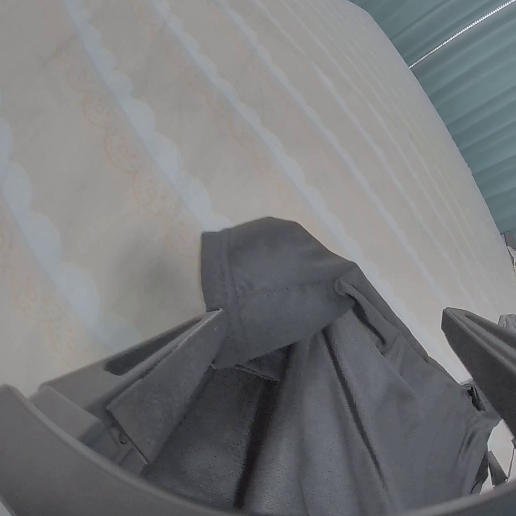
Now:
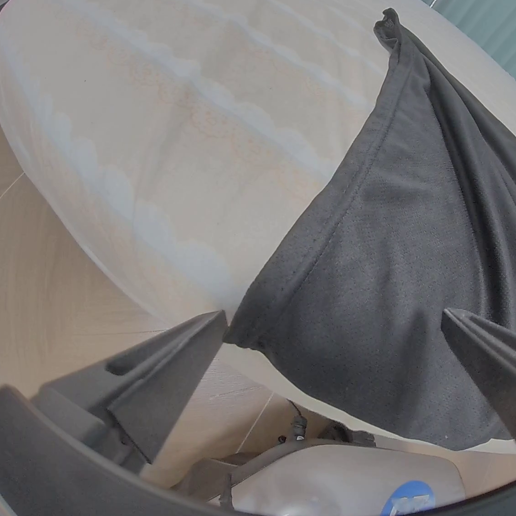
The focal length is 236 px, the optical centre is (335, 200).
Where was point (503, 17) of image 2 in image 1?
[481, 102]
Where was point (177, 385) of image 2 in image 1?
on the gripper
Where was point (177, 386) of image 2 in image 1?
on the gripper
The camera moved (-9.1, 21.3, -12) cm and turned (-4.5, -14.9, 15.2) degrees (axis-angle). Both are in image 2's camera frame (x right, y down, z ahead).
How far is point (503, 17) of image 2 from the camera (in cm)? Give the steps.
In image 1: (481, 102)
Lens distortion: too large to triangulate
Depth ~ 100.0 cm
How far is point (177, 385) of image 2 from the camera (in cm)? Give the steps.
In image 1: it moves with the camera, so can't triangulate
Depth ~ 5.3 cm
